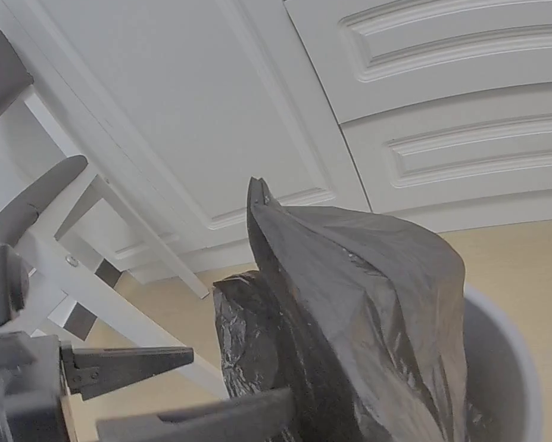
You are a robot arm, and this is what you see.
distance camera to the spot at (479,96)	366 mm.
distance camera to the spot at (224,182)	600 mm.
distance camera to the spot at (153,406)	577 mm.
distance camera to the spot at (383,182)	507 mm.
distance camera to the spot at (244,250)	739 mm.
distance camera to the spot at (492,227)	497 mm.
